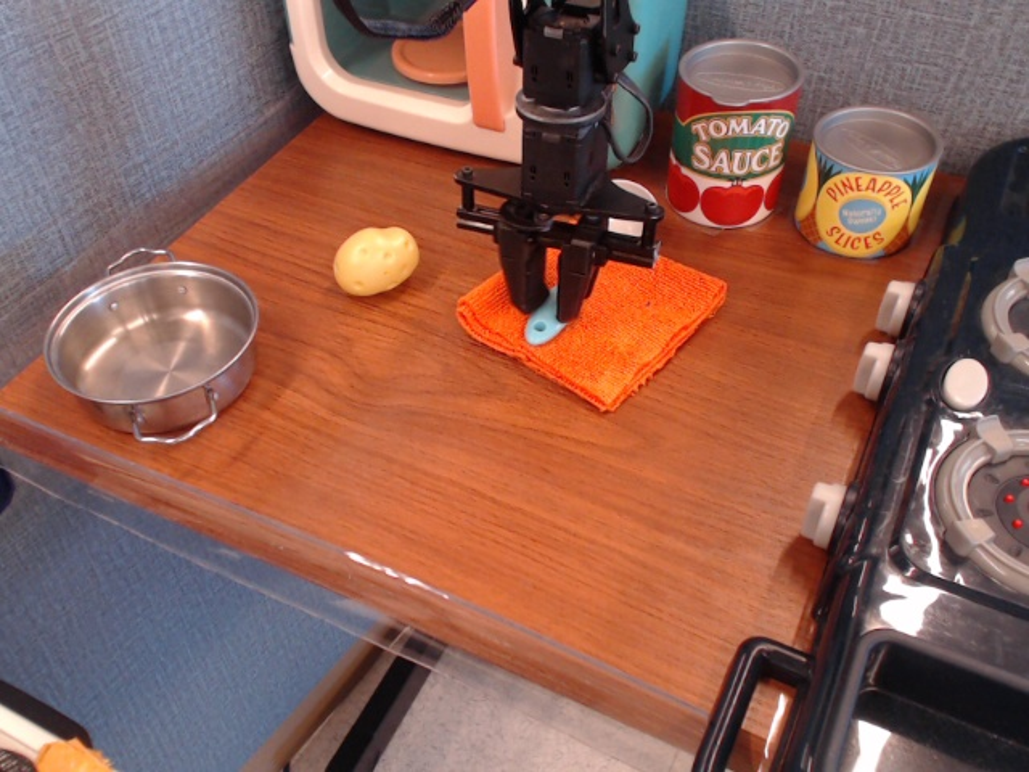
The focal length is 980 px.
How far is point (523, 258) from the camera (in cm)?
47.1
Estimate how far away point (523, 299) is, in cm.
48.9
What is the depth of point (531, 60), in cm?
41.3
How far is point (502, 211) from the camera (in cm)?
47.9
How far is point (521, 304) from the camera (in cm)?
49.1
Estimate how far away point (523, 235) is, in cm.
46.4
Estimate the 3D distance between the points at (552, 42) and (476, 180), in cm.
8.2
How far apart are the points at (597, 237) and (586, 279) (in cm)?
2.2
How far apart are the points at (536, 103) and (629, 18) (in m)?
0.053
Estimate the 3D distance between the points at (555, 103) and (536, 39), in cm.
2.8
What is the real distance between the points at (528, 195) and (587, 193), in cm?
2.8
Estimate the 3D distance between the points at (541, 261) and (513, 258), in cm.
3.0
